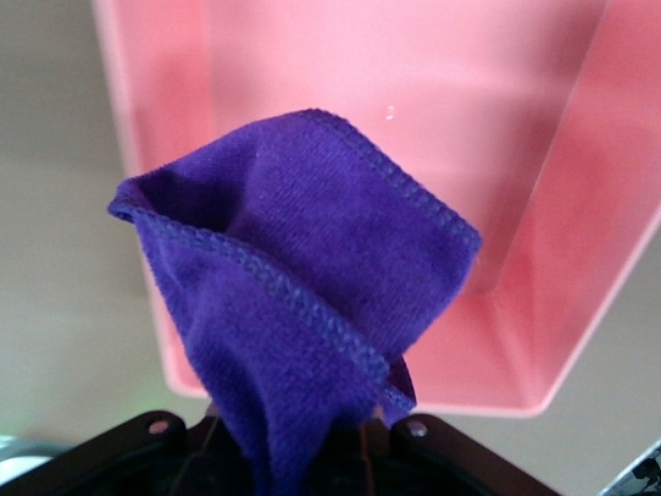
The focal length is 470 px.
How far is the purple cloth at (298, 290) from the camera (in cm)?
11.4
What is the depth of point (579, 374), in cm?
43.8
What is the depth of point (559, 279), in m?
0.287
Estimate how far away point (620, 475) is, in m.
0.546
